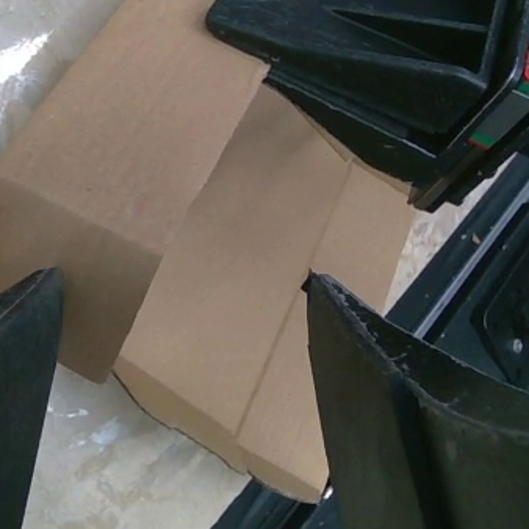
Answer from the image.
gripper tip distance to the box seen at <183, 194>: 2.2 centimetres
